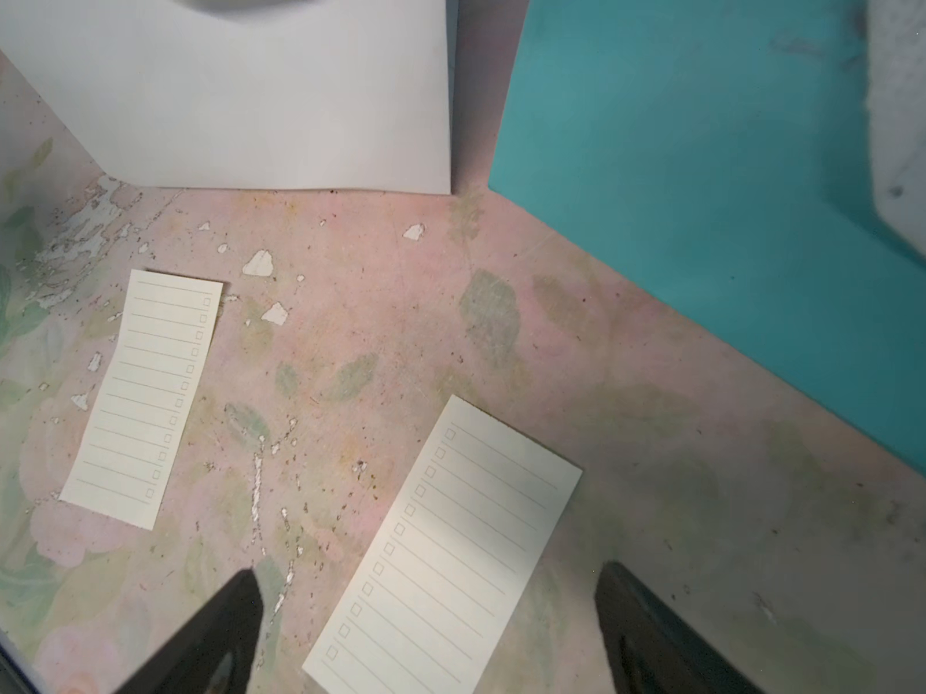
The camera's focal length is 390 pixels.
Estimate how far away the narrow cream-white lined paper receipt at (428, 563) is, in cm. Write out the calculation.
Real size: about 7.0 cm
Endpoints: (376, 535), (512, 610)
Size in pixels = sqrt((512 - 376)^2 + (610 - 535)^2) = 155 px
Depth = focal length * real size / size in pixels = 390 * 7.0 / 155 = 17.6 cm
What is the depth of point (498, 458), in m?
0.190
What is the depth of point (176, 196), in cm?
28.0
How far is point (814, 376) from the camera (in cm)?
16.2
